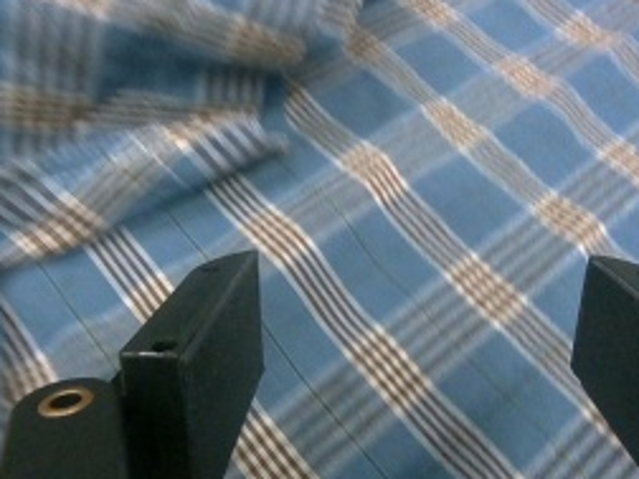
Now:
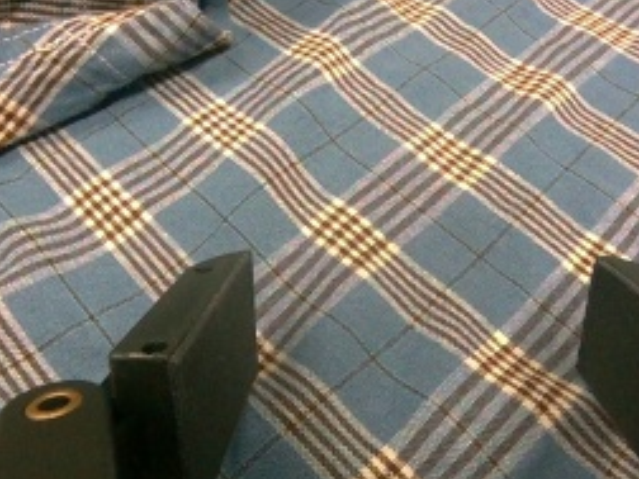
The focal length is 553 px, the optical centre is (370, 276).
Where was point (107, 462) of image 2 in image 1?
on the gripper
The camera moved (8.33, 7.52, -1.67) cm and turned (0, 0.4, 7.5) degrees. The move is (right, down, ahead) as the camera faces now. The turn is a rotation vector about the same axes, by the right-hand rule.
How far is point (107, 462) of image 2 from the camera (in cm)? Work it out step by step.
In image 1: it moves with the camera, so can't triangulate
Depth by eye ~ 5.9 cm
